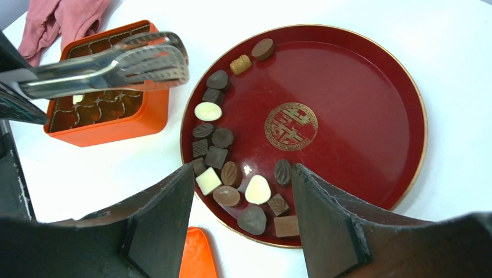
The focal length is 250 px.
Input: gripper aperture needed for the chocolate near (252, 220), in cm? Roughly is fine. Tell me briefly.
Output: About 3 cm across.
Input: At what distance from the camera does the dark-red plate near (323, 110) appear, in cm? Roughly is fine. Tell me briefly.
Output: Estimated at 33 cm.
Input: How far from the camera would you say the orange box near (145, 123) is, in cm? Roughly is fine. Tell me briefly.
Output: It's 36 cm away.
